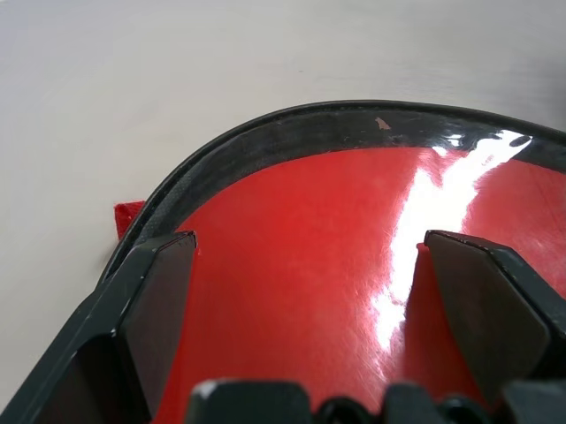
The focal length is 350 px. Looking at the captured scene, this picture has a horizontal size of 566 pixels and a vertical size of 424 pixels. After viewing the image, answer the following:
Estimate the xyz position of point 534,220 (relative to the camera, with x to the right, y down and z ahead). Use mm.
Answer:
(87, 2, 119)

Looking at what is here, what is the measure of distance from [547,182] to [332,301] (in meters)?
0.094

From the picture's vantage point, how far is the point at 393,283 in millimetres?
103

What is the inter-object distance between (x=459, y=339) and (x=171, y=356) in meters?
0.070

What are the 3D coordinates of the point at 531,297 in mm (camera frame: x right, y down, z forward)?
(45, 15, 63)

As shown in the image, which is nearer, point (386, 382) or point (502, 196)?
point (386, 382)

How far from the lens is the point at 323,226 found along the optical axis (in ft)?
0.373

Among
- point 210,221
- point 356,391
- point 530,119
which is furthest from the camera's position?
point 530,119

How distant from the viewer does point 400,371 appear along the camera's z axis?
89 millimetres

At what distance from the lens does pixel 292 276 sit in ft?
0.340

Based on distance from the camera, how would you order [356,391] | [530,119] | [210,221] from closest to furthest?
[356,391] < [210,221] < [530,119]

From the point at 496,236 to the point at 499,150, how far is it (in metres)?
0.039

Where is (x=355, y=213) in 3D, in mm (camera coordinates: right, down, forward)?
(24, -1, 116)

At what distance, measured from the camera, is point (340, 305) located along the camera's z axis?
0.323 ft

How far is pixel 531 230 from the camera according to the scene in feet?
0.384

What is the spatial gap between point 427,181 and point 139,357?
0.349 ft

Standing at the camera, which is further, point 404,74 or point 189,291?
point 404,74

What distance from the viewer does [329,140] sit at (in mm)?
136

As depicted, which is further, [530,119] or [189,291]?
[530,119]

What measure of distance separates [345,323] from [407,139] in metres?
0.077

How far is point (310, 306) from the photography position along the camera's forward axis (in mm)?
98

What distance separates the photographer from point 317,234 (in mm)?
112

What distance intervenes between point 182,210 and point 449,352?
0.089 m
